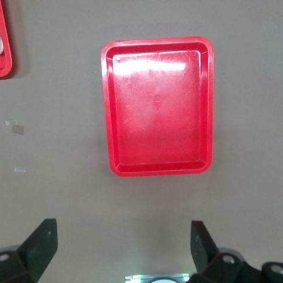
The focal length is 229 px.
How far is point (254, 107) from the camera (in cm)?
58.4
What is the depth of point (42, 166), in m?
0.623
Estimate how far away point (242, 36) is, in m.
0.548
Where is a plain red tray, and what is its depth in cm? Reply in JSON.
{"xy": [157, 106], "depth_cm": 58.4}
